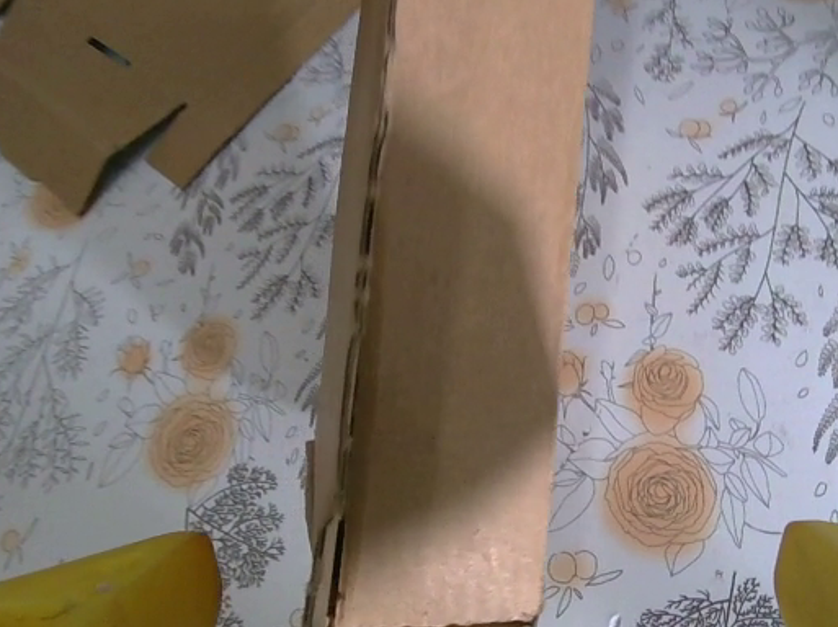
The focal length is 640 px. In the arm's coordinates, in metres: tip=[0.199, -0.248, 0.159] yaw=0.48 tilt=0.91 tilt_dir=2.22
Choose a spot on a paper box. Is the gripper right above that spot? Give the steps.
Paper box: pixel (430, 477)
Going straight down, the gripper lands at: (503, 563)
Offset right in the picture ≈ -0.009 m
Offset up in the picture ≈ 0.011 m
Picture right, in the arm's axes = (cos(yaw), sin(yaw)) = (cos(0.48), sin(0.48)) = (0.887, 0.462)
Picture up, in the arm's axes = (-sin(yaw), cos(yaw)) = (-0.462, 0.887)
Move = offset right · picture right + offset up · picture up = -0.009 · (0.887, 0.462) + 0.011 · (-0.462, 0.887) = (-0.013, 0.006) m
Goal = tip + move = (0.199, -0.248) + (-0.013, 0.006) = (0.186, -0.242) m
Length of the move = √((-0.013)² + 0.006²) = 0.014 m
Lined up (within 0.02 m)? 0.014 < 0.02, so yes
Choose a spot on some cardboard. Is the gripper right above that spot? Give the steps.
Cardboard: pixel (136, 36)
Going straight down, the gripper lands at: (503, 563)
Offset right in the picture ≈ -0.233 m
Offset up in the picture ≈ 0.300 m
Picture right, in the arm's axes = (cos(yaw), sin(yaw)) = (cos(0.48), sin(0.48)) = (0.887, 0.462)
Picture up, in the arm's axes = (-sin(yaw), cos(yaw)) = (-0.462, 0.887)
Move = offset right · picture right + offset up · picture up = -0.233 · (0.887, 0.462) + 0.300 · (-0.462, 0.887) = (-0.345, 0.158) m
Goal = tip + move = (0.199, -0.248) + (-0.345, 0.158) = (-0.146, -0.090) m
Length of the move = √((-0.345)² + 0.158²) = 0.379 m
Lined up (within 0.02 m)? 0.379 ≥ 0.02, so no
